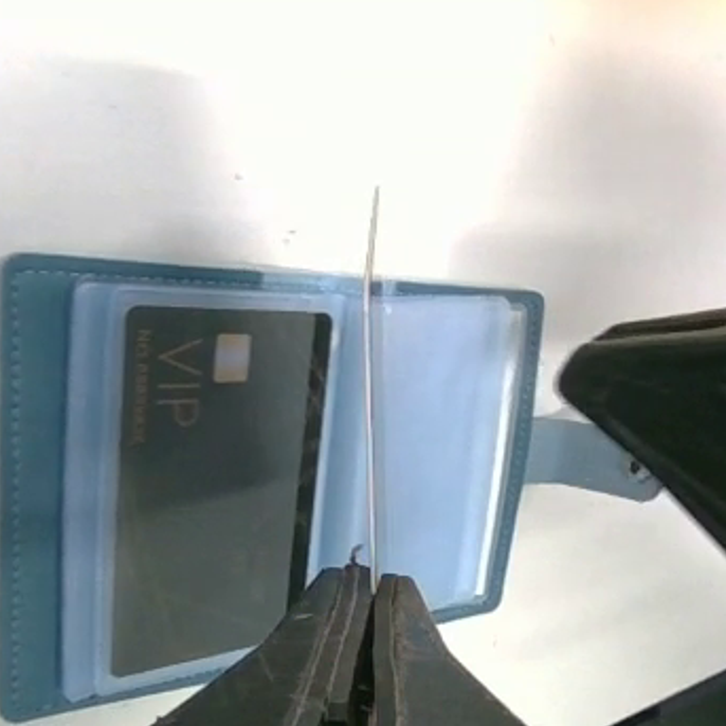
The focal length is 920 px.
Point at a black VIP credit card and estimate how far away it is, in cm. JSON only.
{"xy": [225, 369], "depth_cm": 21.2}
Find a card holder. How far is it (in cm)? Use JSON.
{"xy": [195, 445], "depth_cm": 21.1}
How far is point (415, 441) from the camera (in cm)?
25.9
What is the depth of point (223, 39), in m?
0.196
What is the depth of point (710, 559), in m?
0.399
